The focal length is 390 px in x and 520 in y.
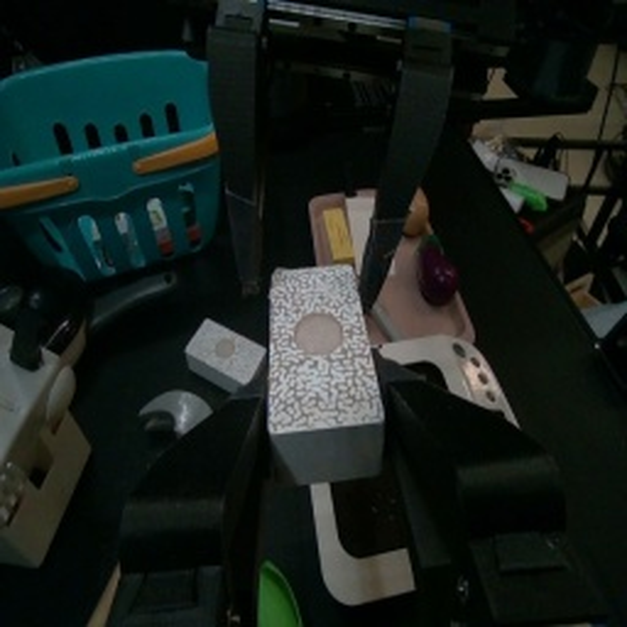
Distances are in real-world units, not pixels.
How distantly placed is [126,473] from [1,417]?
0.124 metres

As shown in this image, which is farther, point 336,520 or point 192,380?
point 192,380

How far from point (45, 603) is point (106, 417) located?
12.5 cm

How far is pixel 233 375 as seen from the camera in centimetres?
38.1

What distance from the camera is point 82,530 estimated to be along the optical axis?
1.047 ft

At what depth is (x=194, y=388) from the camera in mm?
400

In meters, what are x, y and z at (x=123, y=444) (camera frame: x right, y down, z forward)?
(-0.182, 0.091, 0.362)

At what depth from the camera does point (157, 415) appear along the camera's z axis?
35.9 centimetres

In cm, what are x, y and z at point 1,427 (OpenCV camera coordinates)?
(-19.7, 5.2, 23.8)

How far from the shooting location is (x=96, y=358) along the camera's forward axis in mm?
415

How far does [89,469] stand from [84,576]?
0.240 feet

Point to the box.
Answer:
(319, 368)

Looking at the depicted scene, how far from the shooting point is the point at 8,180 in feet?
1.205

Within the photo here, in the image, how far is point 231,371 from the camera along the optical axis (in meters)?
0.384

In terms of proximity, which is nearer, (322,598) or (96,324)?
(322,598)

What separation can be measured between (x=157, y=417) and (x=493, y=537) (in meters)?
0.345

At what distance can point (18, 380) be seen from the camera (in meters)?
0.253
